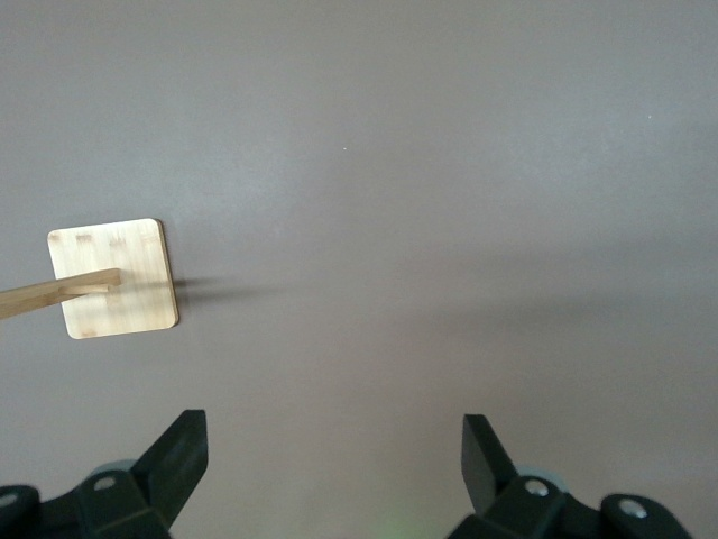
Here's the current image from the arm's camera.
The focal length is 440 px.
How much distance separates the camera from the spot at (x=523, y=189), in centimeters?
approx. 62.3 cm
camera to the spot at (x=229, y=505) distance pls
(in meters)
approx. 0.687 m
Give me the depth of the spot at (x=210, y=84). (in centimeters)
approx. 59.7 cm
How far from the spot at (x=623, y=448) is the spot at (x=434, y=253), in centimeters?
approx. 43.6 cm
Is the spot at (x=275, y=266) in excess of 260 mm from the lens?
yep
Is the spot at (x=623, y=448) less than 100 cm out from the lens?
yep
